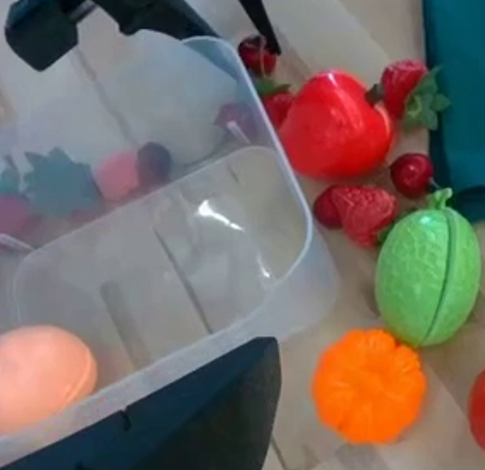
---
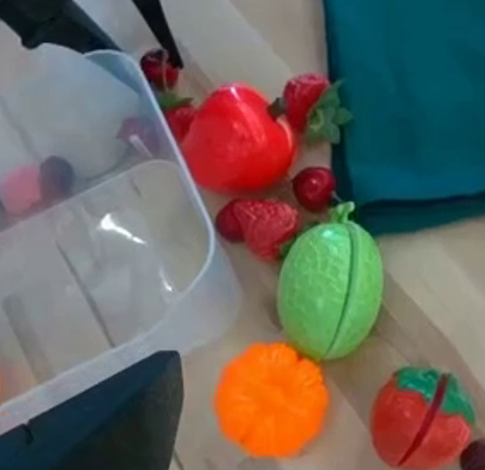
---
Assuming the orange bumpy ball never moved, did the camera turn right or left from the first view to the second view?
right
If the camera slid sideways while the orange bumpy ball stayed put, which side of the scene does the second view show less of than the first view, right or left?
left
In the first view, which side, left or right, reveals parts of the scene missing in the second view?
left
